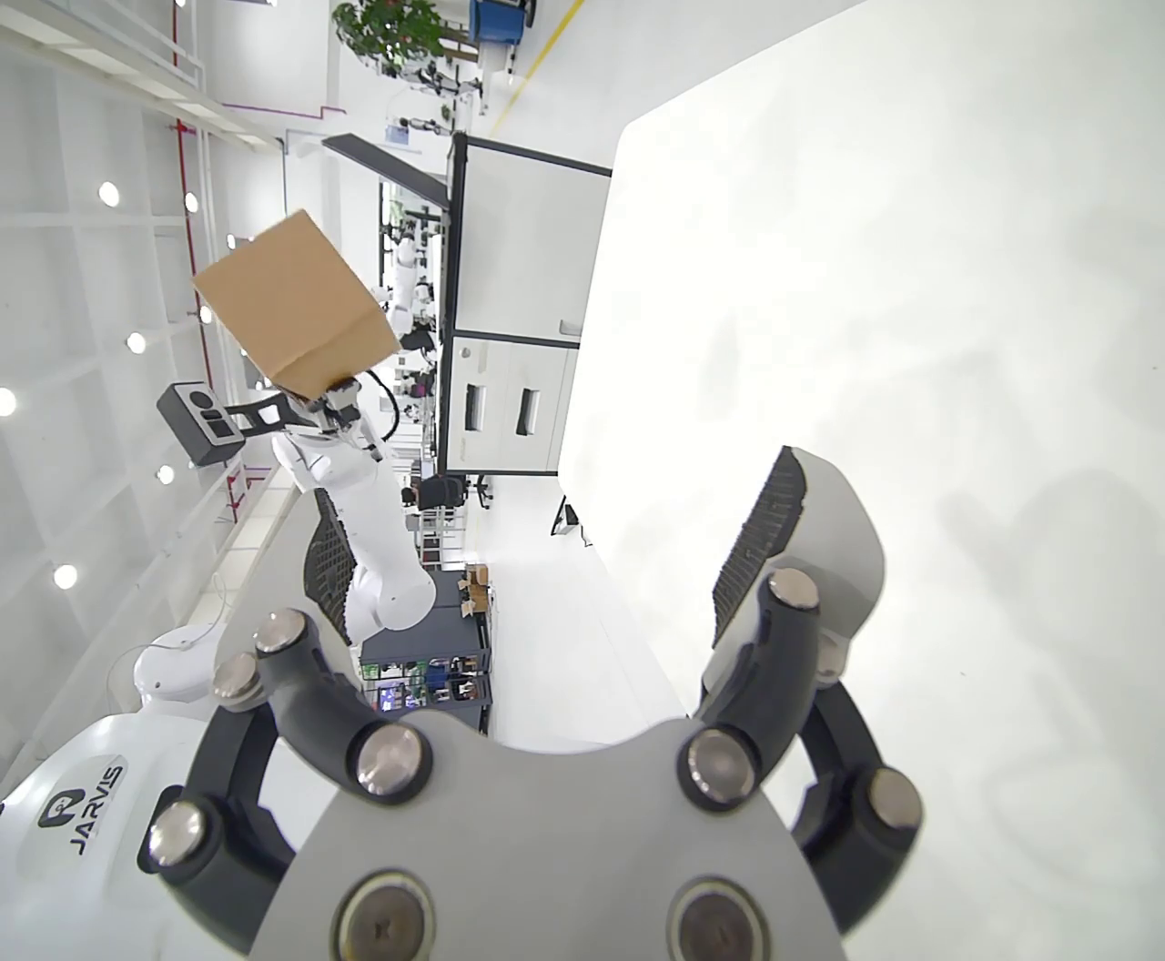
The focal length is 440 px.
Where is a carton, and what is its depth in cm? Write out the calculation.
Location: (293, 304)
Edges: (246, 350), (352, 271)
Apparent span = √((352 − 246)² + (350 − 271)²) = 132 px
True span ≈ 7.8 cm
Depth = focal length × true span ÷ apparent span = 440 × 7.8 ÷ 132 = 26.0 cm
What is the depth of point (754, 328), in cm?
36.8
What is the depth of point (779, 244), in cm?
34.1
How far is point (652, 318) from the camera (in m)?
0.533
